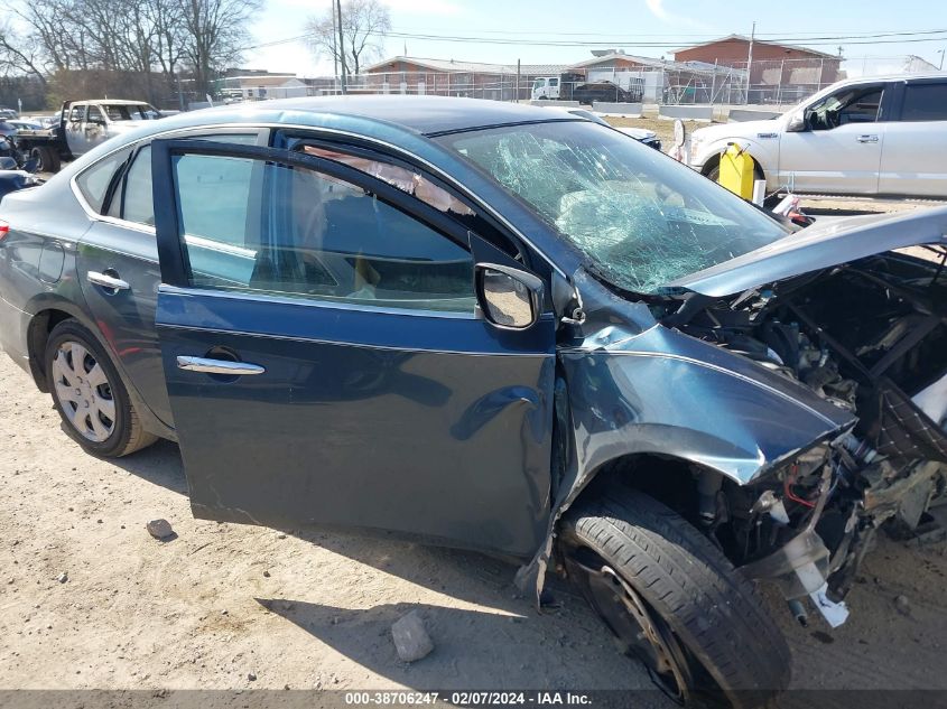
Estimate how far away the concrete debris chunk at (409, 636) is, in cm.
265.8
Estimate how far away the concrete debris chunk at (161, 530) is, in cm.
343.2
